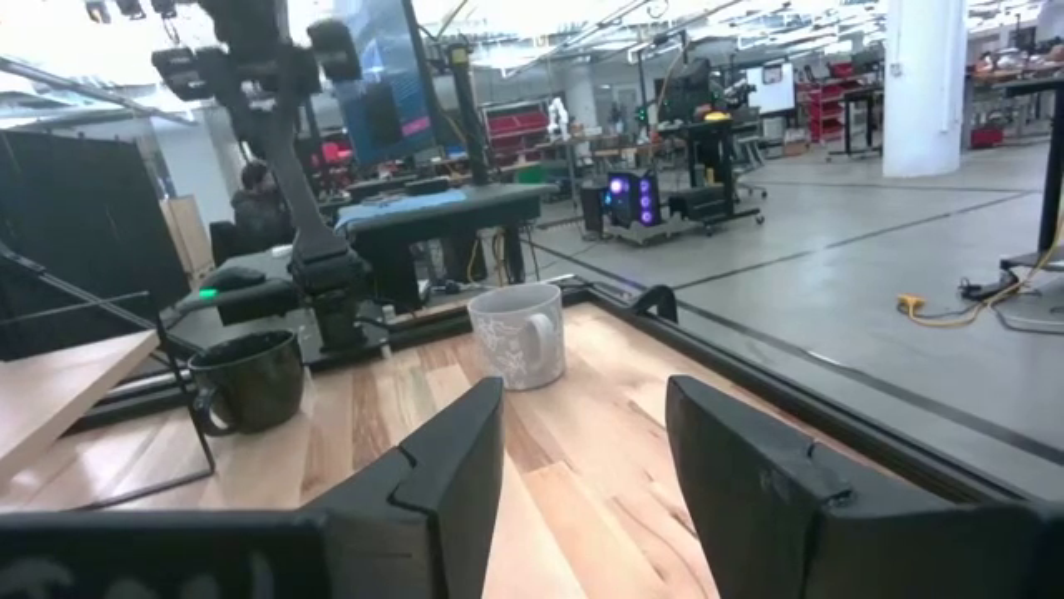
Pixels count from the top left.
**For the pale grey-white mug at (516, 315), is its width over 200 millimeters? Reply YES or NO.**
NO

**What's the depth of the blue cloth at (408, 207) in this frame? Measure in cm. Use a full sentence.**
From where the picture was taken, the blue cloth at (408, 207) is about 117.9 centimeters away.

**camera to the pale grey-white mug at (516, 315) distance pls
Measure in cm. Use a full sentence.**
The range from the camera to the pale grey-white mug at (516, 315) is 54.1 centimeters.

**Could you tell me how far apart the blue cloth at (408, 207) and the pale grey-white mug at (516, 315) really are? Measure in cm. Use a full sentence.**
The 3D distance between the blue cloth at (408, 207) and the pale grey-white mug at (516, 315) comes to 72.1 centimeters.

